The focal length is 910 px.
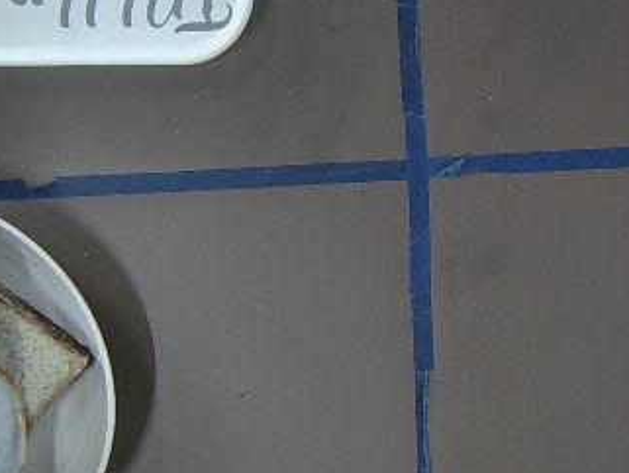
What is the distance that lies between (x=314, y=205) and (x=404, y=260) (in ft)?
0.17

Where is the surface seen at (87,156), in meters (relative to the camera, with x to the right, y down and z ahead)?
(-0.108, -0.038, 0.452)

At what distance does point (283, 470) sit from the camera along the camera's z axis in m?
0.46

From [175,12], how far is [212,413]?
0.20 metres

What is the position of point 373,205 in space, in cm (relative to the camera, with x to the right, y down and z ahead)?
(2.9, -1.5, 44.4)

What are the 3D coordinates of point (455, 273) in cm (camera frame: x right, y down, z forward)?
(6.9, 1.8, 44.5)

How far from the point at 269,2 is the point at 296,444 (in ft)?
0.71

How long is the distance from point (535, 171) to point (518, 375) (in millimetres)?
102

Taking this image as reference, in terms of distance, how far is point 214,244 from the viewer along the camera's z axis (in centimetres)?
45.2

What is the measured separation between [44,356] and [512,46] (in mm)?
266

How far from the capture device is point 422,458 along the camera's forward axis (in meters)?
0.46

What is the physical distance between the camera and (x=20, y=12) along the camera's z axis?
0.45 m

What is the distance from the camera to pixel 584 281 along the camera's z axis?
0.44m

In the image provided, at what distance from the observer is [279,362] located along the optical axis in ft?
1.50

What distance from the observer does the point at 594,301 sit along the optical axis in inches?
17.35

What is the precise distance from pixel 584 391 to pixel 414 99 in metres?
0.17

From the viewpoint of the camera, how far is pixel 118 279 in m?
0.46

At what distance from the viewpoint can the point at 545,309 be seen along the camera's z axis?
44.3 centimetres
